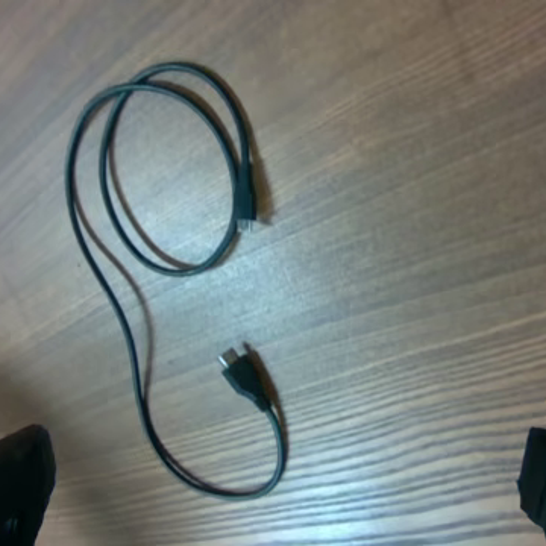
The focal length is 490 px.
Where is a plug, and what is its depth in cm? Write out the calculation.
Position in the image: (243, 376)
Endpoints: (226, 350), (265, 410)
Span in pixels = √((265 - 226)² + (410 - 350)²) = 72 px
True span ≈ 5.2 cm
Distance from the camera = focal length × true span / span in pixels = 490 × 5.2 / 72 = 35.4 cm
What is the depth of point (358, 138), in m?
0.292
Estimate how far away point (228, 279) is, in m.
0.354
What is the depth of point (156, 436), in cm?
41.7
